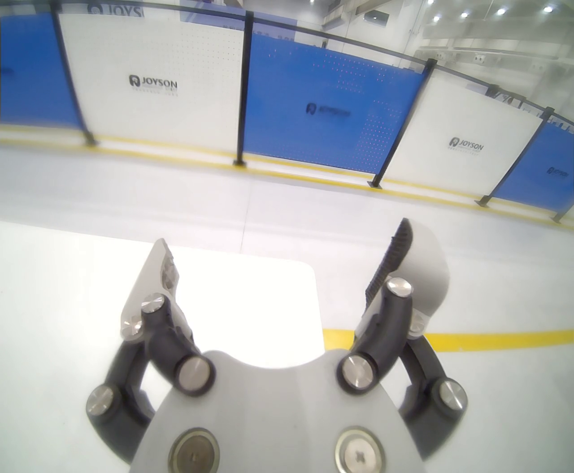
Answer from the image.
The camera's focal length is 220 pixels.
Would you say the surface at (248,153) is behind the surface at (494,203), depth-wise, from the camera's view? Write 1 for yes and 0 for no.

0

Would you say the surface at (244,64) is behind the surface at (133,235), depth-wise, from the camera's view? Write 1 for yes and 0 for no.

1

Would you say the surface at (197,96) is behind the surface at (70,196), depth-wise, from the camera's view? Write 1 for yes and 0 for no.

1

